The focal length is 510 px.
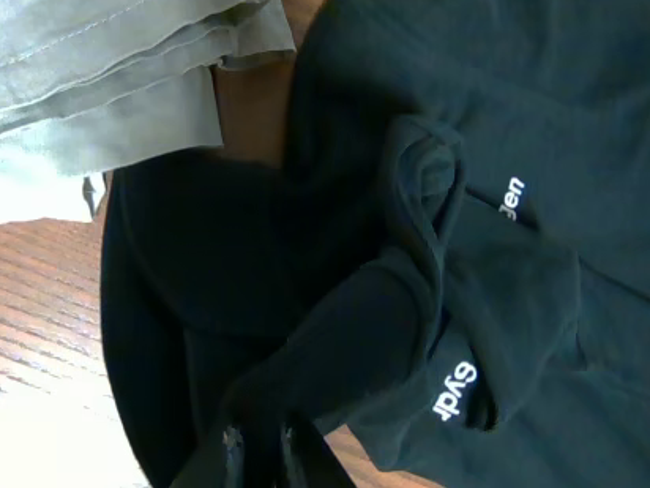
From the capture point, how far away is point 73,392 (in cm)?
21.4

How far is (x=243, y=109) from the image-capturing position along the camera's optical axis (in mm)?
243

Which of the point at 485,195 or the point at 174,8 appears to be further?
the point at 485,195

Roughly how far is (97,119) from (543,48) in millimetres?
233

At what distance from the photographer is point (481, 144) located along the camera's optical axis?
10.89 inches

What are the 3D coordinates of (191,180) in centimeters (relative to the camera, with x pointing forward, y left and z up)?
(22.6, 6.0, 2.8)

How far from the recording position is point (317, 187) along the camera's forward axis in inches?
9.55

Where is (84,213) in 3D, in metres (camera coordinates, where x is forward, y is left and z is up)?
(0.205, 0.101, 0.013)

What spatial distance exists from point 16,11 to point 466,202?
215 mm

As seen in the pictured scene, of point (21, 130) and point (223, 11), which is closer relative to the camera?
point (21, 130)

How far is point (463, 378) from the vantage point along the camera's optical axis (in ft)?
0.818

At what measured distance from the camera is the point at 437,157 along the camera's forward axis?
0.242 meters

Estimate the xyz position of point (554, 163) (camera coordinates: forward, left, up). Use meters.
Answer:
(0.292, -0.122, 0.043)

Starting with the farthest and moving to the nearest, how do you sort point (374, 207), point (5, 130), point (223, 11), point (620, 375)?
1. point (620, 375)
2. point (374, 207)
3. point (223, 11)
4. point (5, 130)

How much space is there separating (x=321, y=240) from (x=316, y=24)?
10.6 centimetres

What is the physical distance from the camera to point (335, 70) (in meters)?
0.251

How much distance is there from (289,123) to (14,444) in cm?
19.1

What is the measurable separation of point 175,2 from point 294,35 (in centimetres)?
7.8

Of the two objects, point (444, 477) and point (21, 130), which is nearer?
point (21, 130)

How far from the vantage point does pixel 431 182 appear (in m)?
0.243

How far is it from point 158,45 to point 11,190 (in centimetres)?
7.9

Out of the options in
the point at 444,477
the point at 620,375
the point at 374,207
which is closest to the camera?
the point at 374,207

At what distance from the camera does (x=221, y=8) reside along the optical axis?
0.190 m
